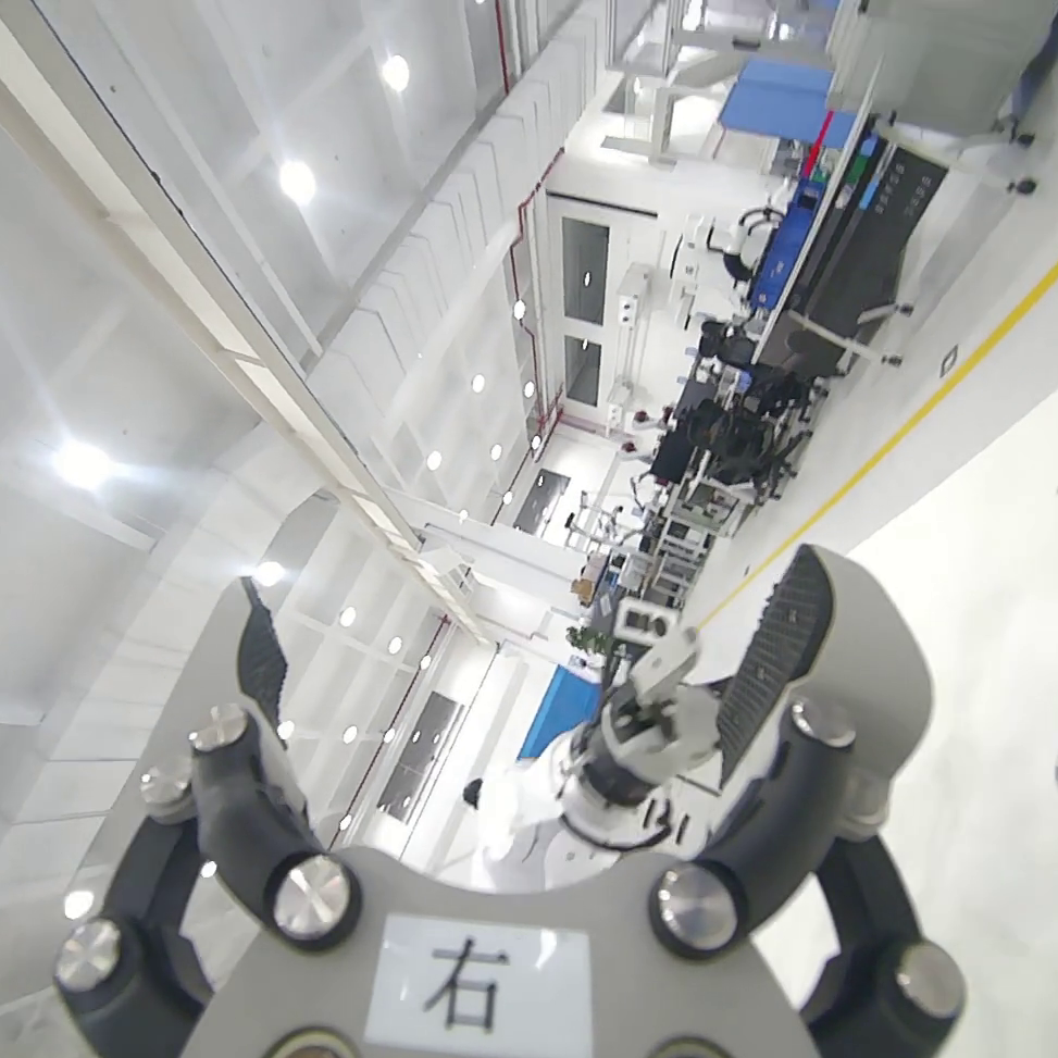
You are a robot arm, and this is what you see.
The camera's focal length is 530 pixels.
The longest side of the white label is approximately 2 cm.
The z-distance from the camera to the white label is 5 cm.
